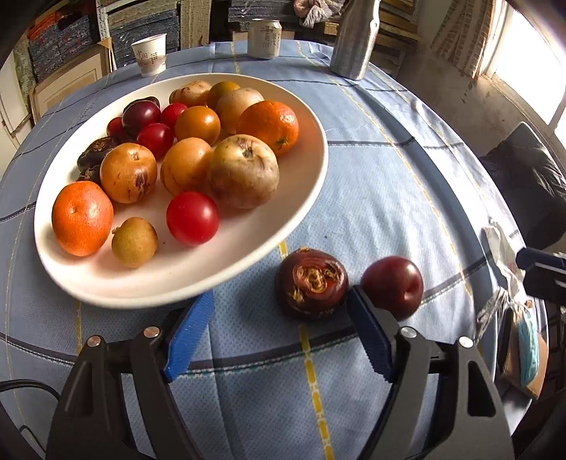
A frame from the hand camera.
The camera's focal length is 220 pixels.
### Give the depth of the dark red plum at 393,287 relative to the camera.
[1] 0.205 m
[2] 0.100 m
[2]

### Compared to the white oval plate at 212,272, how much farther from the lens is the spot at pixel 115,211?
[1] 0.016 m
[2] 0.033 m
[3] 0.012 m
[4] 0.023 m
[2]

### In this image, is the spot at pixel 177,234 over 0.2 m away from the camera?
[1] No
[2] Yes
[1]

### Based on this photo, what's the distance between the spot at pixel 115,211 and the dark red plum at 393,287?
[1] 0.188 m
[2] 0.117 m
[1]

